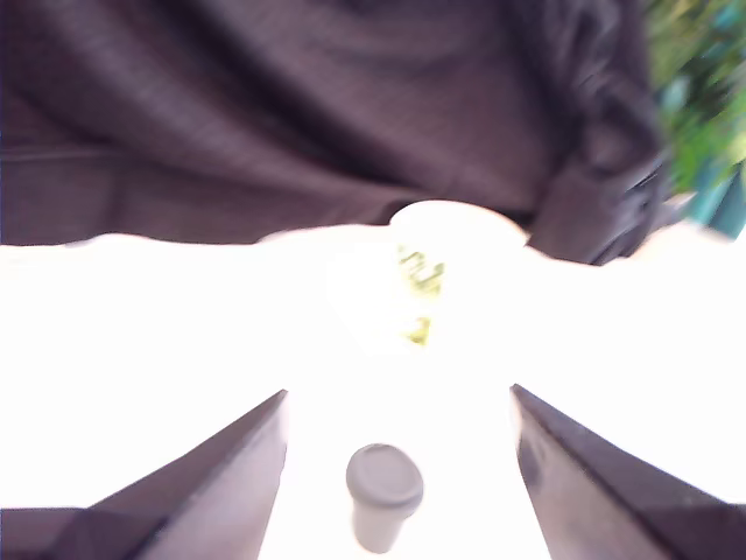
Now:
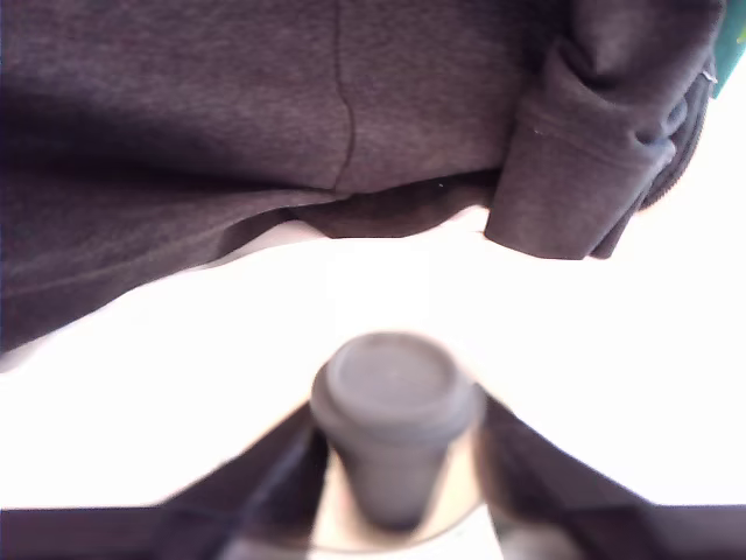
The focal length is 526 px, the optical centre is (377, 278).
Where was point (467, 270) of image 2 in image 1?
[507, 260]
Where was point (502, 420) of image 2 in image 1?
on the gripper
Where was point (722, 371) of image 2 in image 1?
[651, 326]
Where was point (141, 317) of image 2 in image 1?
[322, 235]
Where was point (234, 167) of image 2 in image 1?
[391, 167]
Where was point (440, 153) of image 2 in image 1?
[502, 191]
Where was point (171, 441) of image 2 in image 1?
[335, 280]
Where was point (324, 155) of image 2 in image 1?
[437, 173]
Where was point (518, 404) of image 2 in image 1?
[522, 310]
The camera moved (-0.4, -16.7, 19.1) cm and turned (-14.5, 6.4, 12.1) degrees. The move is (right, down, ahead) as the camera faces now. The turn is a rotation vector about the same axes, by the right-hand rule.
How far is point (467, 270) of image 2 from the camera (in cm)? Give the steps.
Same point in image 1: (507, 260)
Lens distortion: small
Corrected for the turn = (507, 260) rotated by (14.5, -6.4, -12.1) degrees = (430, 103)
Disparity in y = 103 − 270 = -167 px
Pixels from centre = 103 − 278 = -175 px
Depth = (focal length × move down − pixels from centre × move ahead) ÷ disparity = (526 × (-16.7) − (-175) × 19.1) ÷ (-167) = (-8784.2 − (-3342.5)) ÷ (-167) = -5441.7 ÷ (-167) = 32.6 cm
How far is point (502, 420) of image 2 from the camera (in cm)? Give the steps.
Same point in image 1: it moves with the camera, so can't triangulate
Estimated depth ≈ 10.8 cm
